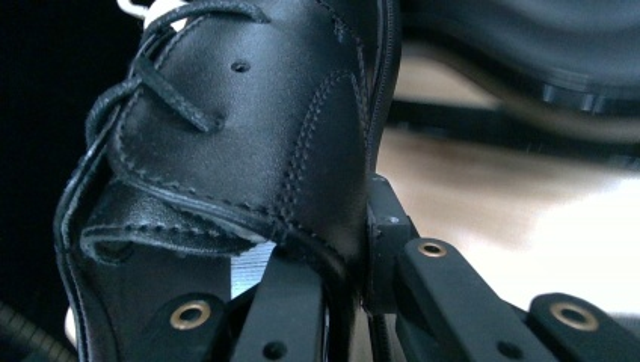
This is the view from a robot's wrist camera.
Query: I'd like to know the distance between the surface at (587, 150) and the surface at (347, 264). (in inches) Roughly is fine. Just the number.
Result: 8
Query: Distance of the surface at (587, 150) from the lens (inches)? Roughly is fine. Just the number.
Result: 8
Query: how far is the surface at (132, 130) from the surface at (440, 319) in real life
(in inches) Roughly is fine. Just the number.
Result: 3
